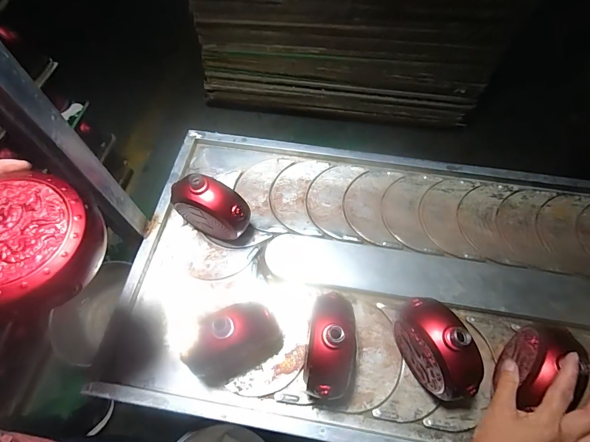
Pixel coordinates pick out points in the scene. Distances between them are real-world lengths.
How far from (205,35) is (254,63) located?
21.9 cm

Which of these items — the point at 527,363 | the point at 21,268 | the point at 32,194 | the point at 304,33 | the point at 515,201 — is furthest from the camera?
the point at 304,33

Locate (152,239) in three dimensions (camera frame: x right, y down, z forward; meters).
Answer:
(-0.272, 0.036, 0.649)

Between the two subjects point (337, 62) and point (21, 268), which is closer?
point (21, 268)

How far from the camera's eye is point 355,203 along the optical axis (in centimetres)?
69.5

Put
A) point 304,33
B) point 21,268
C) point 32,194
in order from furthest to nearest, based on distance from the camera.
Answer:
point 304,33 → point 32,194 → point 21,268

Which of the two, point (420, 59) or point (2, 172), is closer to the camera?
point (2, 172)

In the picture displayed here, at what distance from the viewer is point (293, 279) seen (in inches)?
23.91

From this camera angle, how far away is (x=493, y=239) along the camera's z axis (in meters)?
0.649

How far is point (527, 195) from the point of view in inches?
27.14

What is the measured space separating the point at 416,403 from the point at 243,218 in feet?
1.322

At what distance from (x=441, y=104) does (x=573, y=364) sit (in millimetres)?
1346

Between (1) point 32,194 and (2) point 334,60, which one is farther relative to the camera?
(2) point 334,60

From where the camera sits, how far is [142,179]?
4.887 ft

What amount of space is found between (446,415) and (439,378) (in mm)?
102

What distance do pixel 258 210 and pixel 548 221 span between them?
0.579 meters

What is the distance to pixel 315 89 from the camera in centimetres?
152.2

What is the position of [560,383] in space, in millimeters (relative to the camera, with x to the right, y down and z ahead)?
(288, 176, 362)

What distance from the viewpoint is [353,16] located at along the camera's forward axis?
123.4cm

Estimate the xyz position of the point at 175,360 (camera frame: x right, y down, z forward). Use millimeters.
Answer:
(-203, 237, 575)

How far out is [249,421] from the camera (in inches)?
20.03

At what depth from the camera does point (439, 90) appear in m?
1.420

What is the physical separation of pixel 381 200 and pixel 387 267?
156 millimetres
